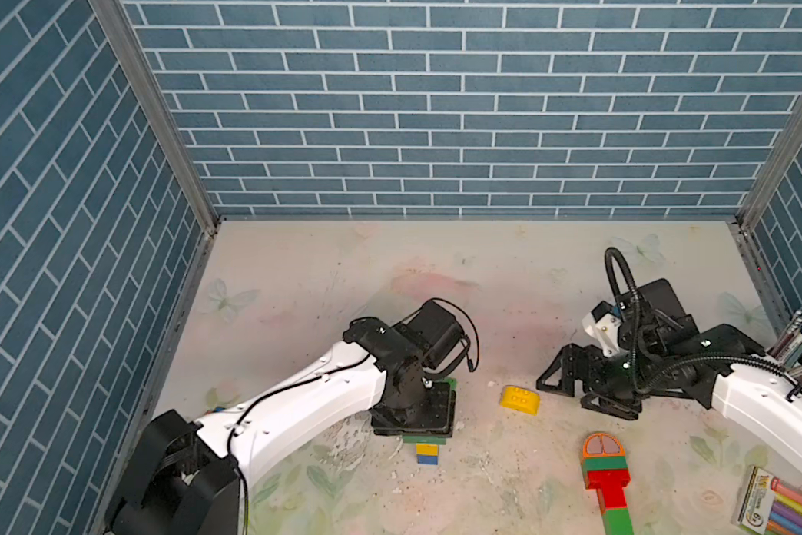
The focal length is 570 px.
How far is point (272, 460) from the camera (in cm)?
48.9
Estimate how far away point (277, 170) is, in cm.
117.9
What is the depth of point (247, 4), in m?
0.906
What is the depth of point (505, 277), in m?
1.138
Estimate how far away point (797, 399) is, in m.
0.519
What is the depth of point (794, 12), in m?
0.927
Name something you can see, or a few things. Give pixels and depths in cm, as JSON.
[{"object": "small green lego brick", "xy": [618, 522], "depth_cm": 83.0}, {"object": "long red lego brick", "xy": [598, 478], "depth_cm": 86.8}, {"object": "orange round lego piece", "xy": [597, 444], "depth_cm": 88.3}, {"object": "long green lego brick", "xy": [598, 463], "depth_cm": 87.7}, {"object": "small red lego brick", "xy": [612, 491], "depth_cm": 84.9}, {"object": "pink pen cup", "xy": [793, 336], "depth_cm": 85.2}]
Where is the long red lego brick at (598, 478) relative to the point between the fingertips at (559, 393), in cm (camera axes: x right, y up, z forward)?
7.0, -14.3, 5.9
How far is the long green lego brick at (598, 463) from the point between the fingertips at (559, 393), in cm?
15.8
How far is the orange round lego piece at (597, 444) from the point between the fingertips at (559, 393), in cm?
14.1
